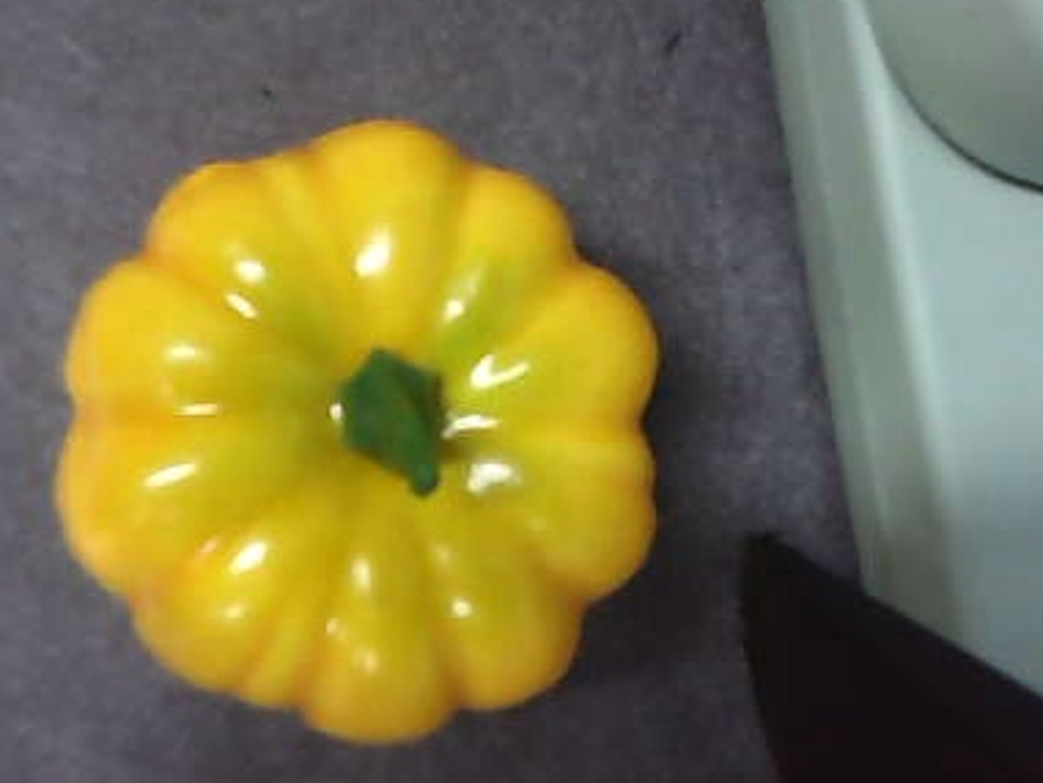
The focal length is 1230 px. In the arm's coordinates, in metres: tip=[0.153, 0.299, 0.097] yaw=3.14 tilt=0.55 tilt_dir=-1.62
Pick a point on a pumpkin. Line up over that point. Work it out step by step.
Pumpkin: pixel (360, 427)
Going straight down, the gripper lands at: (350, 569)
Offset right in the image: about 0.001 m
Offset up in the image: about 0.017 m
Image right, in the arm's axes = (cos(yaw), sin(yaw)) = (cos(3.14), sin(3.14)) = (-1.000, 0.002)
Image up, in the arm's axes = (-sin(yaw), cos(yaw)) = (-0.002, -1.000)
Move = offset right * image right + offset up * image up = 0.001 * (-1.000, 0.002) + 0.017 * (-0.002, -1.000) = (-0.001, -0.017) m
Target = tip + move = (0.153, 0.299) + (-0.001, -0.017) = (0.152, 0.282) m
Distance to move = sqrt((-0.001)^2 + (-0.017)^2) = 0.017 m
Lined up before moving (within 0.02 m)? 0.017 < 0.02, so yes
